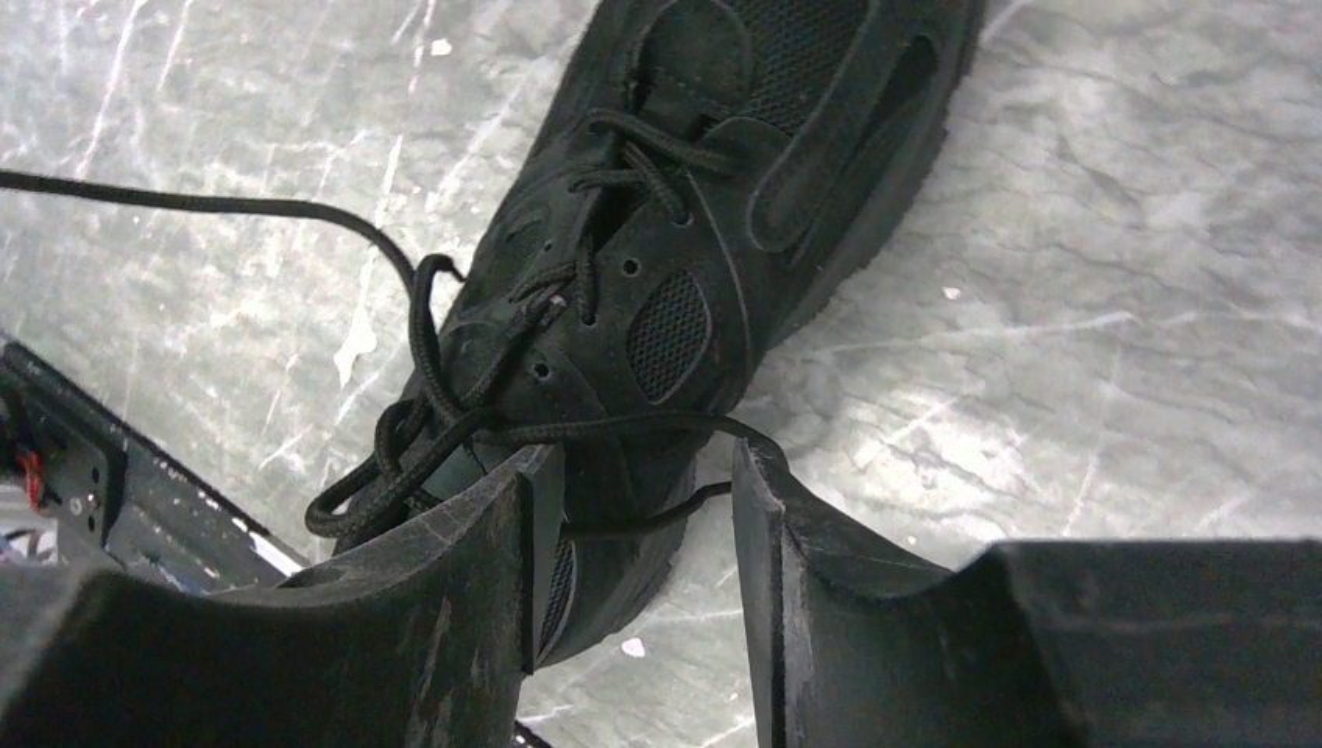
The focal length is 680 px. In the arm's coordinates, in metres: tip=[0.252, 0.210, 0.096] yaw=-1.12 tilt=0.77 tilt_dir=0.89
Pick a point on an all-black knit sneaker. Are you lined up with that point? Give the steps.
All-black knit sneaker: at (736, 147)
Spot straight below the gripper: (678, 435)
Error right in the image ≈ 0.015 m
Error up in the image ≈ 0.066 m
Image right, in the arm's axes = (cos(yaw), sin(yaw)) = (cos(-1.12), sin(-1.12)) = (0.436, -0.900)
Image up, in the arm's axes = (-sin(yaw), cos(yaw)) = (0.900, 0.436)
Move = error right * image right + error up * image up = 0.015 * (0.436, -0.900) + 0.066 * (0.900, 0.436) = (0.066, 0.015) m
New position = tip + move = (0.252, 0.210) + (0.066, 0.015) = (0.318, 0.225) m
Distance to move = sqrt(0.066^2 + 0.015^2) = 0.068 m
Lined up (within 0.02 m)? 0.068 >= 0.02, so no
